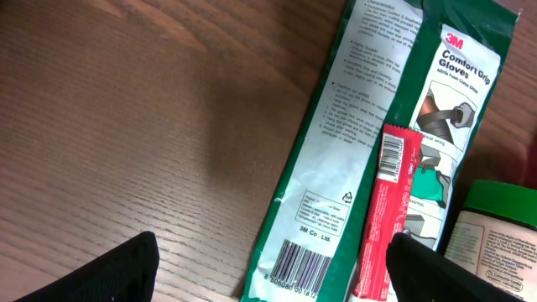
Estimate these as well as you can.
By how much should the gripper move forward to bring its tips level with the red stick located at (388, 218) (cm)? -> 8.0 centimetres
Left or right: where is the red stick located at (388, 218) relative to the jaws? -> right
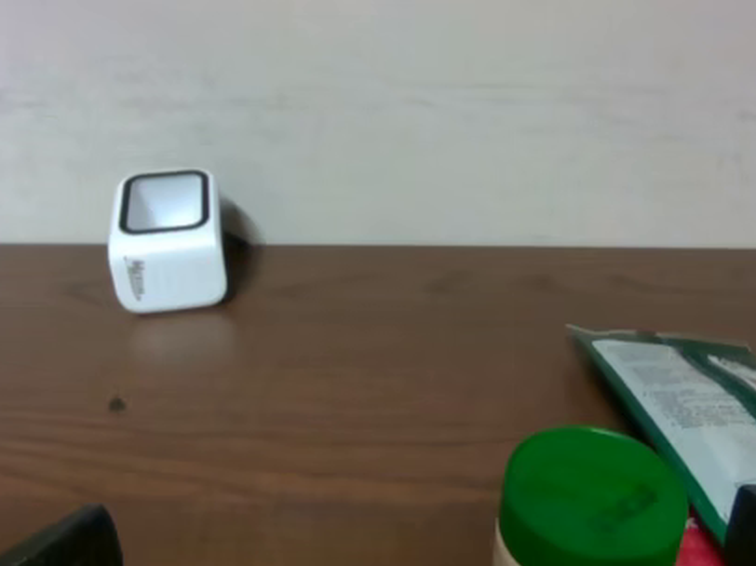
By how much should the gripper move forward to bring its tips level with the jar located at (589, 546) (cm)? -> 7.8 centimetres
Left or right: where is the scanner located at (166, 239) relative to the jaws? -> left
